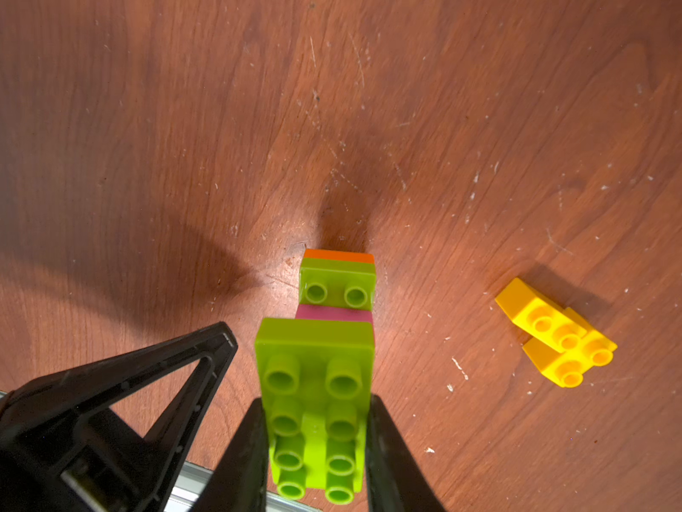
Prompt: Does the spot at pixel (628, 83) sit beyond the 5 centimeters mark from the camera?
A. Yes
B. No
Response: A

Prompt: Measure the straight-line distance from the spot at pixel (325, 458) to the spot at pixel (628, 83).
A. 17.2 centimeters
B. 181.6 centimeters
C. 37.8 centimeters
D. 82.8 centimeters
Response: A

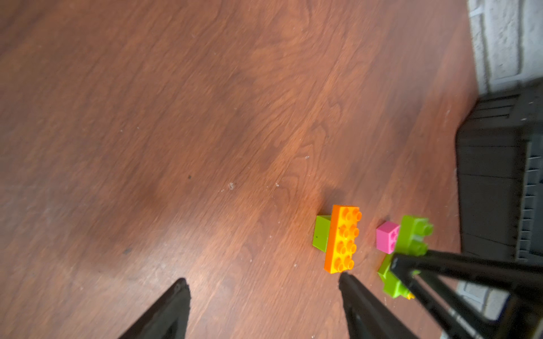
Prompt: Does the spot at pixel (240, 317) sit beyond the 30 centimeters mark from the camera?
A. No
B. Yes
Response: A

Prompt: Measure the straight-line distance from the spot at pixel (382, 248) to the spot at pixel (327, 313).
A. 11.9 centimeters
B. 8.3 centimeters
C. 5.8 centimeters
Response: A

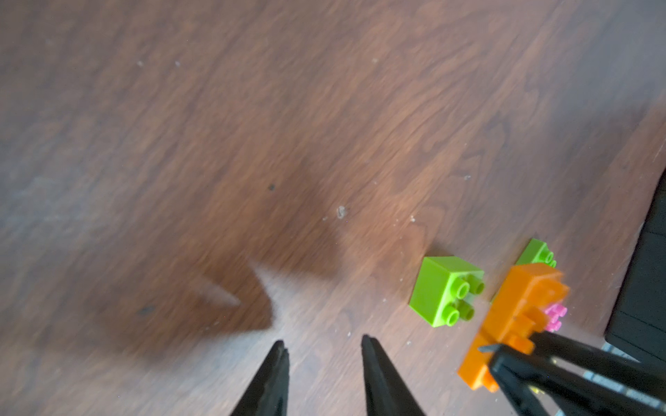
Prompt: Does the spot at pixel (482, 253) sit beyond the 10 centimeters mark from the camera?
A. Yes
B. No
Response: A

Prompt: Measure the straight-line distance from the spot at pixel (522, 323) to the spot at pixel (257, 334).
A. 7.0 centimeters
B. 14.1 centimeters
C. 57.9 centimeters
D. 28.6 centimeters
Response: B

